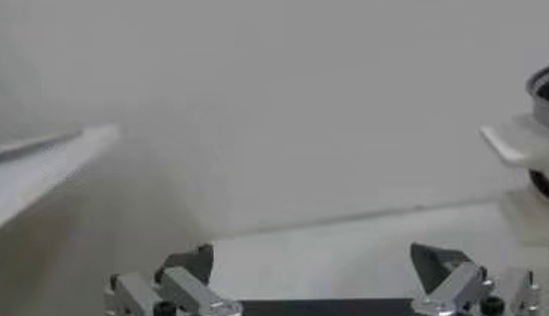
> Tell me the distance from the camera to the point at (342, 203).
725mm
> Looking at this photo, is the point at (309, 250) farther from the camera than the point at (23, 283)?
no
> Find the distance between the point at (390, 101) and the camera.
669mm
> What depth would a depth sensor at the camera report for the point at (465, 136)?
670mm
> how far apart the point at (23, 283) and the point at (254, 136)
476mm
> How far back from the lens is the point at (90, 80)?
713mm
> distance from camera to the point at (254, 136)?
709mm
